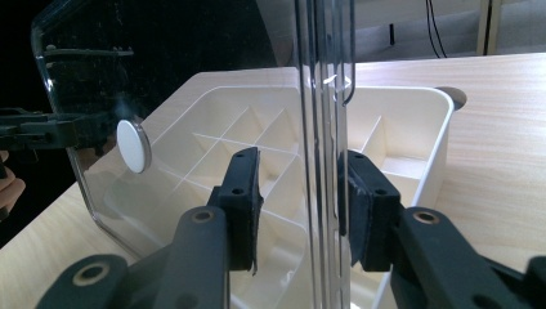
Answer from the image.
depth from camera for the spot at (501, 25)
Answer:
139.6 cm
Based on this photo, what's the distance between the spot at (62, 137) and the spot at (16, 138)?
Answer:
3.4 cm
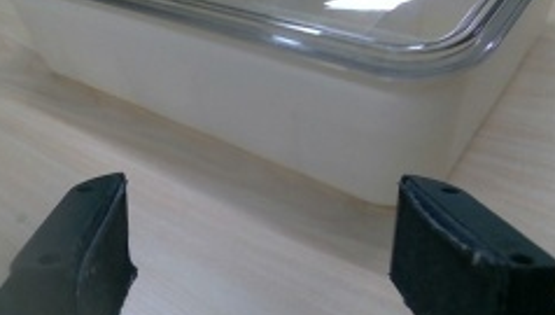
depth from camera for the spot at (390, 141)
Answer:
19.8 cm
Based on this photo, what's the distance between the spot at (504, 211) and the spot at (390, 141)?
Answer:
6.8 cm
